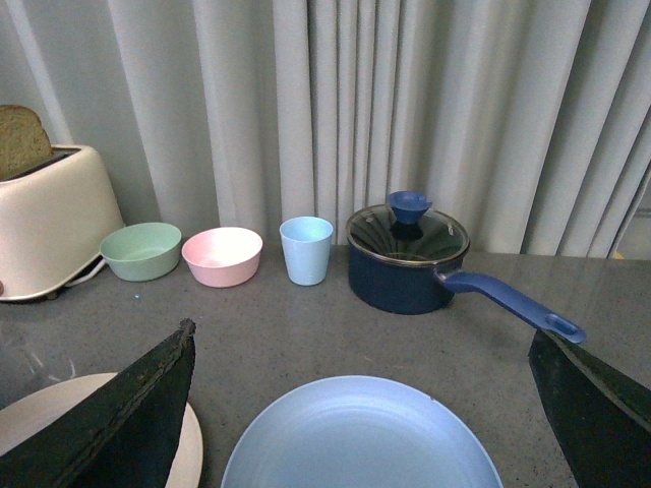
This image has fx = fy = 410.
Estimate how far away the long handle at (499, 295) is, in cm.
43.2
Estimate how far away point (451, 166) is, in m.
0.618
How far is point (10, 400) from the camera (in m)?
0.417
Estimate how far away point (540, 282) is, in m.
0.617
